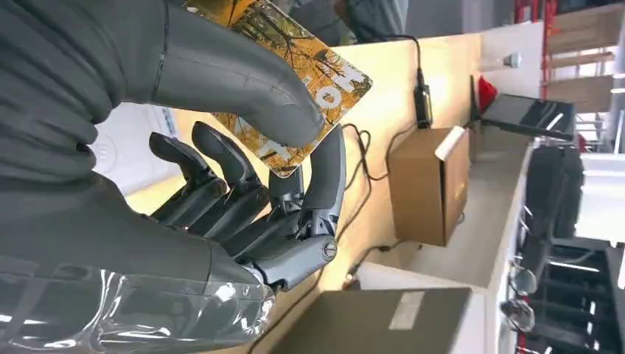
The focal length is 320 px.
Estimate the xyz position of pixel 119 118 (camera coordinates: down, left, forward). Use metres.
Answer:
(-0.049, 0.155, 0.252)

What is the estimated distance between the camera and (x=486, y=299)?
454 mm

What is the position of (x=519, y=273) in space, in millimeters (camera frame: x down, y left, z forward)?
(160, -348, 534)

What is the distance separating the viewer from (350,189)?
589 millimetres

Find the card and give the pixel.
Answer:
[309, 67]

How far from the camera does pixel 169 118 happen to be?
0.28 m

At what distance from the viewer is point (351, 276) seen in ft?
2.03

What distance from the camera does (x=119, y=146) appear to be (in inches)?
10.03

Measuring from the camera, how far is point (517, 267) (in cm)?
53.9

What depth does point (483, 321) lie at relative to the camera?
46.3 centimetres

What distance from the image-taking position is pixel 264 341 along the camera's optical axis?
43.8 cm
